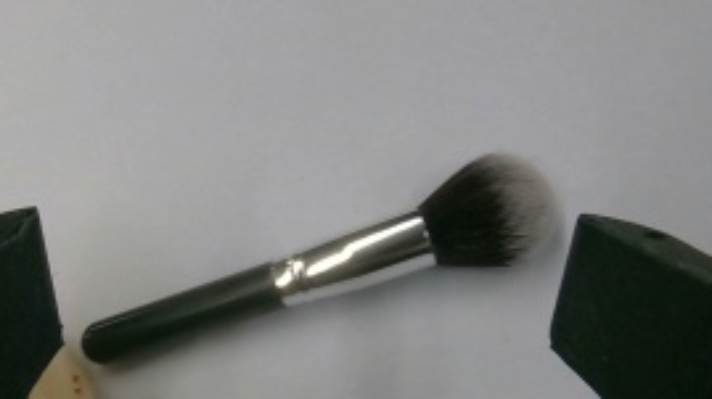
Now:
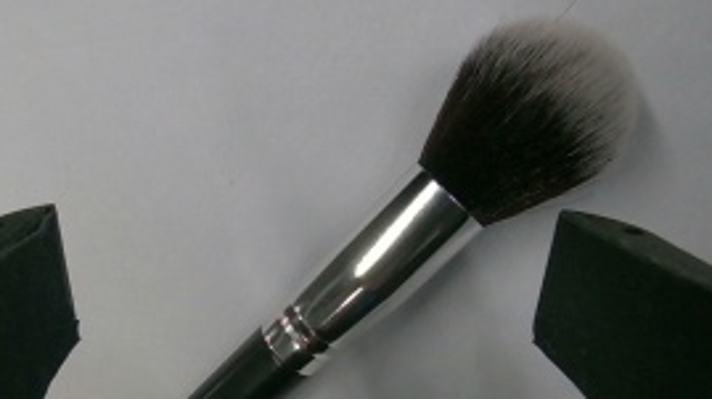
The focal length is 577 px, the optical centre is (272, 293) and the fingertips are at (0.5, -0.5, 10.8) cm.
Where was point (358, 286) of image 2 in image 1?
[344, 261]
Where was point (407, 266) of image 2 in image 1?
[378, 262]
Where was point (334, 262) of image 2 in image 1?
[336, 240]
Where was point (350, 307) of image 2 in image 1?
[332, 272]
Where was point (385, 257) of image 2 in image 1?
[367, 251]
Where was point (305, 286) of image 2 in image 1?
[312, 248]
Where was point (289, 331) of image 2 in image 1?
[289, 269]
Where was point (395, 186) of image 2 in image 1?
[392, 214]
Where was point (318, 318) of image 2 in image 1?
[311, 269]
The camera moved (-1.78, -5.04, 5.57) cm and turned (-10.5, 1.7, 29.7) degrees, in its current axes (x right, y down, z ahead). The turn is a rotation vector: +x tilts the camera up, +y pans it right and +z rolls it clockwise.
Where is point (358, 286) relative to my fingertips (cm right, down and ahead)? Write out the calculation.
In image 1: (344, 261)
Lens distortion: small
With the camera's turn undone = (344, 261) rotated by (10.5, -1.7, -29.7) degrees = (276, 129)
Parallax in y = 129 - 286 = -157 px
Pixels from centre = 129 - 293 = -164 px
Depth = (focal length * move down - pixels from centre * move ahead) / parallax = (577 * (-5.04) - (-164) * 5.57) / (-157) = (-2908.08 - (-913.48)) / (-157) = -1994.6 / (-157) = 12.7 cm
Right of the camera = (x - centre x) * depth / focal length = (358 - 272) * 12.7 / 577 = 1.9 cm
Down from the camera = (y - centre y) * depth / focal length = (286 - 293) * 12.7 / 577 = -0.2 cm
From the fingertips = (right, down, depth) - fingertips = (1.9, -0.2, 12.7) - (0.5, -0.5, 10.8) = (1.4, 0.3, 1.9) cm
Between the fingers? no
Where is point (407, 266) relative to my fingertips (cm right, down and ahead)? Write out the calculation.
In image 1: (378, 262)
Lens distortion: small
With the camera's turn undone = (378, 262) rotated by (10.5, -1.7, -29.7) degrees = (307, 113)
Parallax in y = 113 - 266 = -153 px
Pixels from centre = 113 - 293 = -180 px
Depth = (focal length * move down - pixels from centre * move ahead) / parallax = (577 * (-5.04) - (-180) * 5.57) / (-153) = (-2908.08 - (-1002.6)) / (-153) = -1905.48 / (-153) = 12.5 cm
Right of the camera = (x - centre x) * depth / focal length = (407 - 272) * 12.5 / 577 = 2.9 cm
Down from the camera = (y - centre y) * depth / focal length = (266 - 293) * 12.5 / 577 = -0.6 cm
From the fingertips = (right, down, depth) - fingertips = (2.9, -0.6, 12.5) - (0.5, -0.5, 10.8) = (2.4, -0.1, 1.7) cm
Between the fingers? no
